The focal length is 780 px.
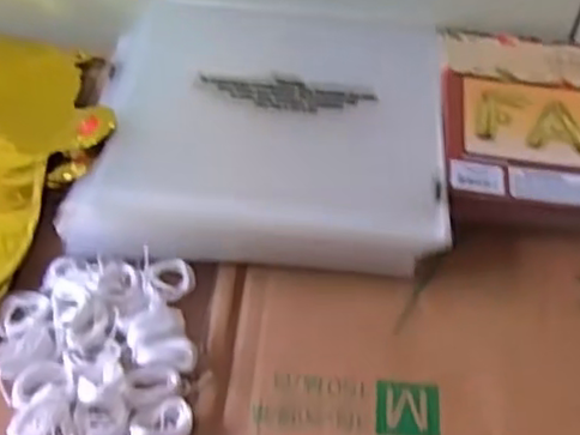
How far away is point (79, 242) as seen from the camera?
0.457 metres

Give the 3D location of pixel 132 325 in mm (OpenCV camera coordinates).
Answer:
(-85, 59, 424)

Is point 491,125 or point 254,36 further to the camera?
point 254,36

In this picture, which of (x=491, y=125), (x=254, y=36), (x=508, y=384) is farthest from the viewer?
(x=254, y=36)

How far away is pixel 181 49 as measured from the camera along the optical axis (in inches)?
21.77

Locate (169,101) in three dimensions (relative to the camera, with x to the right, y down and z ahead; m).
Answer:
(-0.078, -0.074, 0.524)

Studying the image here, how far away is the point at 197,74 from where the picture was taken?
545 millimetres

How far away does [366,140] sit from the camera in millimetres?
504

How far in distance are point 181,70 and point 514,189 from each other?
23.5cm

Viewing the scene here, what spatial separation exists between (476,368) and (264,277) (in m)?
0.133

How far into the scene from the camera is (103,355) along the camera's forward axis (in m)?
0.418

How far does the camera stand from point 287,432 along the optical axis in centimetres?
39.4

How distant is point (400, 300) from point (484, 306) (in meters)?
0.049

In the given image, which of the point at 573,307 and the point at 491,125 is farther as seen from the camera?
the point at 491,125

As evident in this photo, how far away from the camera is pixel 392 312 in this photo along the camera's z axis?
1.462 feet

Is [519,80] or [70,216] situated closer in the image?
[70,216]

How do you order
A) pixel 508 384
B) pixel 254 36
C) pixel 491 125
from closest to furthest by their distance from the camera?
pixel 508 384, pixel 491 125, pixel 254 36

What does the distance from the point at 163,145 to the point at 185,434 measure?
19.1 centimetres

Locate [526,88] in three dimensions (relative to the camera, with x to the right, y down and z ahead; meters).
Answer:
(0.161, -0.087, 0.540)

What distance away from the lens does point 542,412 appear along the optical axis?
1.325ft

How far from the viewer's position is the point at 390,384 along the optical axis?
0.414 m

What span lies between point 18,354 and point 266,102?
227 millimetres

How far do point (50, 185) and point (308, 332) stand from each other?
0.186 metres
